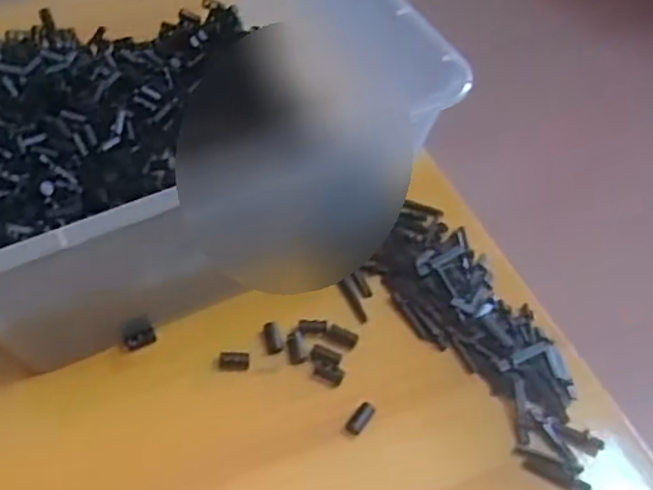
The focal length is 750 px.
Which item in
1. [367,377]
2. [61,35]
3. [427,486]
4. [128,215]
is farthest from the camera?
[61,35]

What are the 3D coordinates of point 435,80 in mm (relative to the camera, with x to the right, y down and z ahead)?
(58, -88, 403)

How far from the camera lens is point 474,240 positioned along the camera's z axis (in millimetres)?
503

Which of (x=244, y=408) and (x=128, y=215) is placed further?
(x=244, y=408)

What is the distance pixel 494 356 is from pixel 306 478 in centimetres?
13.2

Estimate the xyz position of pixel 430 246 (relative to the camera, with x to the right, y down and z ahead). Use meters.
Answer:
(0.068, 0.001, 0.499)

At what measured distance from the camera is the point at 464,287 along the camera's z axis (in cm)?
47.9

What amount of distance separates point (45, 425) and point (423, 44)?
0.297m

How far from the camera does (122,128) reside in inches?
20.59

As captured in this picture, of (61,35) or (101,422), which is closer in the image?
(101,422)

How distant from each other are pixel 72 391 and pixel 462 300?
0.789 ft

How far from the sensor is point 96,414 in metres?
0.414

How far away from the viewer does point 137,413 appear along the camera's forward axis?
418mm

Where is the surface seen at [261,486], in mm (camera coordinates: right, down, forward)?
(-36, 133, 407)

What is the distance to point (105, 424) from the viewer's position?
411 mm

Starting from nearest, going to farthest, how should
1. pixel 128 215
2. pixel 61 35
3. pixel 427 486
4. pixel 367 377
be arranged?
pixel 128 215, pixel 427 486, pixel 367 377, pixel 61 35

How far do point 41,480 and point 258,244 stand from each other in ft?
0.577

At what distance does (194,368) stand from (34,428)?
0.314ft

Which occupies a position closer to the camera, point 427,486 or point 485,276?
point 427,486

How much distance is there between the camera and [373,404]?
0.432m

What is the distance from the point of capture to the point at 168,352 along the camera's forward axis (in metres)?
0.441

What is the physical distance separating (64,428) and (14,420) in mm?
29

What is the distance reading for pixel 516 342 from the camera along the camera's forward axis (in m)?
0.458
